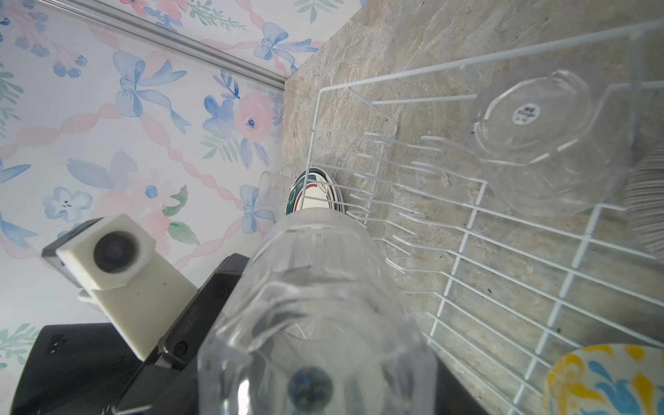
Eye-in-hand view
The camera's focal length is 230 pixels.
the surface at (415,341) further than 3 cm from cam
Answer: Yes
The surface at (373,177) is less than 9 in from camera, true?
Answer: No
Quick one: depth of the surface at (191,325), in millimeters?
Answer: Close to 152 mm.
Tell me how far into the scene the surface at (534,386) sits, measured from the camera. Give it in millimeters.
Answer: The surface at (534,386) sits about 214 mm away.
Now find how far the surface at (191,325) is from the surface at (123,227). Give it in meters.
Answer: approx 0.071 m
